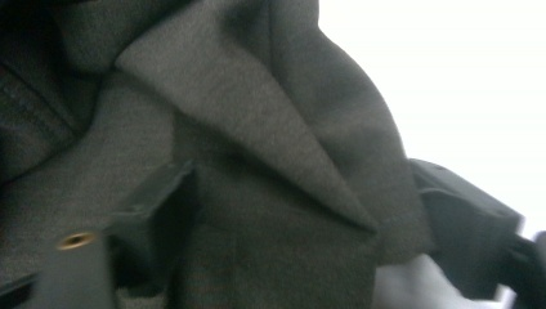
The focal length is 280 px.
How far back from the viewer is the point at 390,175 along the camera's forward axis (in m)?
0.087

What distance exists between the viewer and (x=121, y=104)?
109 mm

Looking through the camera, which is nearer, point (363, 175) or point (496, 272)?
point (496, 272)

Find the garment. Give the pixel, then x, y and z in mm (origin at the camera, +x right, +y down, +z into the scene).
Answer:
[258, 129], at (-4, -8, 84)

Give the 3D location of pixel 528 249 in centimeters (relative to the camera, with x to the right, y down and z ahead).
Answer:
(6.0, 2.2, 6.5)

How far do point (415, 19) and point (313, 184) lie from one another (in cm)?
9.9

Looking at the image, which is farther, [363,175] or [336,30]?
[336,30]

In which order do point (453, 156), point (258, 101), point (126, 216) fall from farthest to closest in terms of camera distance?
point (453, 156) → point (258, 101) → point (126, 216)

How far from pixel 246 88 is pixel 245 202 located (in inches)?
1.47

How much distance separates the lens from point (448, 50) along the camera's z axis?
0.124m

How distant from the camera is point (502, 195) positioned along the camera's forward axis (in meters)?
0.110

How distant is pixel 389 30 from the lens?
0.417 ft

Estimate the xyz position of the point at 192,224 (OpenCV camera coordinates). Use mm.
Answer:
(-26, 23, 91)

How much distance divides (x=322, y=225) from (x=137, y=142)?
72mm

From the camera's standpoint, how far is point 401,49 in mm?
125

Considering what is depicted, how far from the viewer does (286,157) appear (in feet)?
0.273

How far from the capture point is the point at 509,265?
6.7 centimetres
